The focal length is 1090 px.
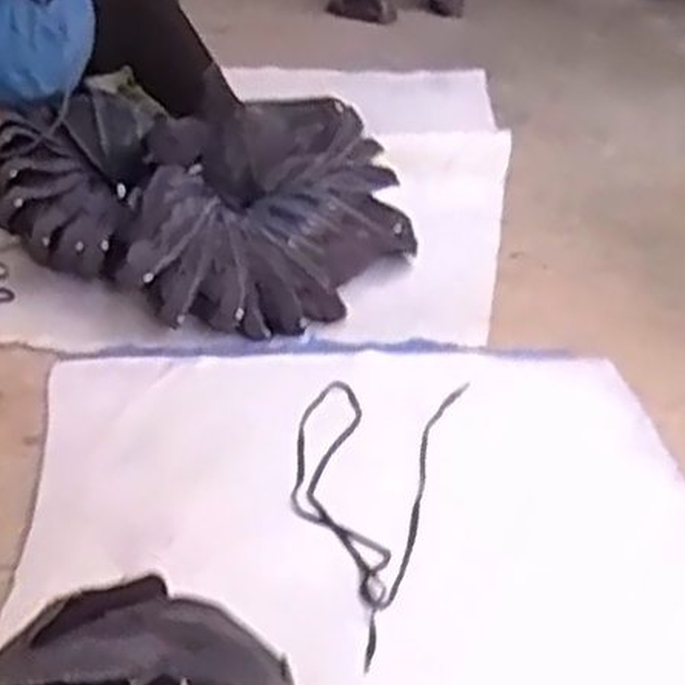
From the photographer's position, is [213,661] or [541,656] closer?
[213,661]

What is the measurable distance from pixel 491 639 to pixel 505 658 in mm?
26

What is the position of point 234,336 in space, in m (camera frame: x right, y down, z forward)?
(-0.154, -0.009, 1.559)

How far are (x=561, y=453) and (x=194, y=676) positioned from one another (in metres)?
0.93

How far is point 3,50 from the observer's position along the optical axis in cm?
176.9

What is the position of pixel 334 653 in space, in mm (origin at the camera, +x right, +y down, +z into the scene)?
(-8, 307, 1066)

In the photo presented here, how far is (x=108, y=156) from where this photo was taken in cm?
177.0

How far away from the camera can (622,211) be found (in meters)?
2.02

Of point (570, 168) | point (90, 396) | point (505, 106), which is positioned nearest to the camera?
point (90, 396)

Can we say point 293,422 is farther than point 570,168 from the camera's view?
No

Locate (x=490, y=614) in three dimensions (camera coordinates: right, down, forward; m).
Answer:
(0.150, 0.276, 1.097)

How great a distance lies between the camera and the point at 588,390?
4.851ft

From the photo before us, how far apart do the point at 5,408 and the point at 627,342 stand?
908 millimetres

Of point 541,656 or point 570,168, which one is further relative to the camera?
point 570,168

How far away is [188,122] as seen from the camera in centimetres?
170.2

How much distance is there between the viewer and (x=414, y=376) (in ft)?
4.92

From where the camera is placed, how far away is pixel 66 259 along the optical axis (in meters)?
1.75

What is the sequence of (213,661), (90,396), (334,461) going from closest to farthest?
(213,661) < (334,461) < (90,396)

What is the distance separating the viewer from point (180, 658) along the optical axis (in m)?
0.49

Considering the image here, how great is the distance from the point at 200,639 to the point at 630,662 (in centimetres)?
64.3

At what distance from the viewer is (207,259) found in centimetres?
152.9

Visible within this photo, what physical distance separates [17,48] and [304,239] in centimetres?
59.4

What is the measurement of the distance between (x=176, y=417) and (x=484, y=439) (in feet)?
1.34
